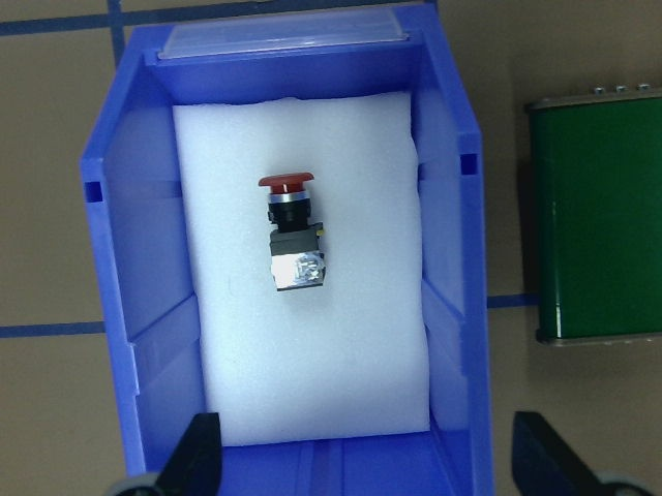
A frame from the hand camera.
From where the picture was taken, the spot at column 223, row 36 is about 30.4 centimeters away.
Seen from the camera, the spot at column 431, row 101 lies at a depth of 28.3 centimeters.
In the real scene, the spot at column 24, row 267 and the spot at column 542, row 465 are separated by 40.6 centimeters, point to point.
In this image, the depth of the spot at column 375, row 47 is roughly 29.9 centimeters.
Of the spot at column 542, row 465 and the spot at column 43, row 222, nearest the camera position is the spot at column 542, row 465.
From the viewpoint of this photo, the spot at column 311, row 295 is 35.8 centimeters away.
Seen from the camera, the spot at column 24, row 267 lies at a depth of 38.9 centimeters.
